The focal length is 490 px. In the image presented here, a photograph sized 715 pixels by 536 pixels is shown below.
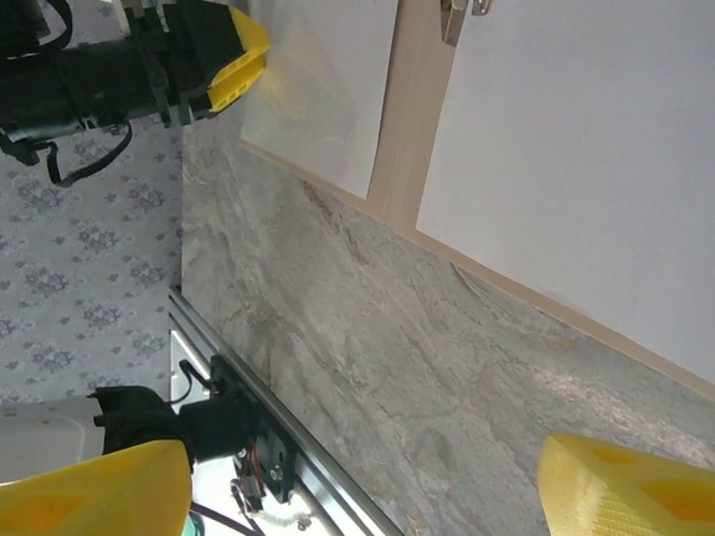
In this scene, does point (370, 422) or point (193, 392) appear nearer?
point (370, 422)

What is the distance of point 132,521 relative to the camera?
72 mm

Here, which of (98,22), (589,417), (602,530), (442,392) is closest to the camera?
(602,530)

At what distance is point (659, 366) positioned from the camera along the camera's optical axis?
0.180 meters

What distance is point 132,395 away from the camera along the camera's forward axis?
0.455 meters

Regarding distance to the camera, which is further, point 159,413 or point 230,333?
point 230,333

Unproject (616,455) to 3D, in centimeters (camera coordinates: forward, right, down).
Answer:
(7.9, 4.3, 3.1)

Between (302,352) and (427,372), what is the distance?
6.08 inches

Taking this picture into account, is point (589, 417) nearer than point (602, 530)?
No

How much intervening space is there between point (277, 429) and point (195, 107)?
0.293m

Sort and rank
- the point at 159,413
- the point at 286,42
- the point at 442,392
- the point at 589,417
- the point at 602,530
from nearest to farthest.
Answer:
the point at 602,530 < the point at 589,417 < the point at 442,392 < the point at 286,42 < the point at 159,413

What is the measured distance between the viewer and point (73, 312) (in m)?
0.678

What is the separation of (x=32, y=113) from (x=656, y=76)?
14.30 inches

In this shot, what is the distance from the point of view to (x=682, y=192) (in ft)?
0.554

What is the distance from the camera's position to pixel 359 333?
0.339m

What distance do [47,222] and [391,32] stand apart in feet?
1.810

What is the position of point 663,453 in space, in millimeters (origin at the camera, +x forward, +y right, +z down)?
(181, 116, 71)

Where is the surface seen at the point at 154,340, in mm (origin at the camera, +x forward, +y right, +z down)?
(759, -319, 114)

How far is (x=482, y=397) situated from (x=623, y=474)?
0.186 meters

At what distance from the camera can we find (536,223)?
0.218 metres

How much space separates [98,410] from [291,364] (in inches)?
6.85

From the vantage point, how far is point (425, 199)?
10.79 inches

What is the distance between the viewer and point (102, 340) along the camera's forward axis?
2.336 feet
